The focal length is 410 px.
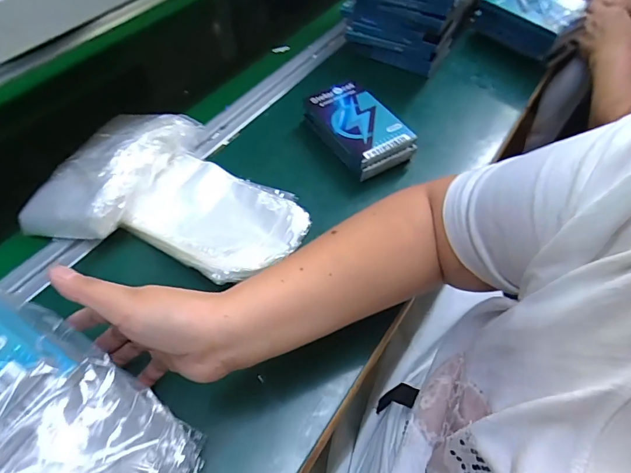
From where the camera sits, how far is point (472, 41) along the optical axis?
0.637 meters

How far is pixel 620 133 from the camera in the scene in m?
0.211

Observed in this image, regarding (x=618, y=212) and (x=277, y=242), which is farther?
(x=277, y=242)

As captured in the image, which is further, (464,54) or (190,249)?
(464,54)

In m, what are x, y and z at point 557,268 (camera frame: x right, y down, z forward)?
(0.130, 0.017, 0.221)

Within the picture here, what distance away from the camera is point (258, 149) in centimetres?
53.0

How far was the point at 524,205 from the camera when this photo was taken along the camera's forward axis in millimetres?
250

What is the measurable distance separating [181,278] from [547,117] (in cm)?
69.2

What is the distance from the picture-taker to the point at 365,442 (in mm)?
446

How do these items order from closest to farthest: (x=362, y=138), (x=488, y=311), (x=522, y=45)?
1. (x=488, y=311)
2. (x=362, y=138)
3. (x=522, y=45)

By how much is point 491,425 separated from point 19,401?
0.242 meters

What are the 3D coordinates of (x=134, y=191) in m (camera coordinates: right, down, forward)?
(-0.181, -0.045, 0.411)

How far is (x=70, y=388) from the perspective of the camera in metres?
0.215

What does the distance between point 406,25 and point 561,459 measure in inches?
21.41

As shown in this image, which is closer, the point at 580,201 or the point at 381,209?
the point at 580,201

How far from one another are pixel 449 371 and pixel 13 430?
29.3 centimetres

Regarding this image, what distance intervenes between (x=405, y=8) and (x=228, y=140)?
296mm

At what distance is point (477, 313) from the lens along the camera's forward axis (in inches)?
12.22

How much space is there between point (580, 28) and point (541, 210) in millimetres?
527

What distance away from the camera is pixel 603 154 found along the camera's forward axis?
20.9cm

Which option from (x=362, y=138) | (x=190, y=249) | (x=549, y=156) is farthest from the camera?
(x=362, y=138)

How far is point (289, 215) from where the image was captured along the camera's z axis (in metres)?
0.429

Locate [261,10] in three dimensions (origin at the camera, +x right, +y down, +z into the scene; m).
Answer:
(-0.112, -0.467, 0.850)
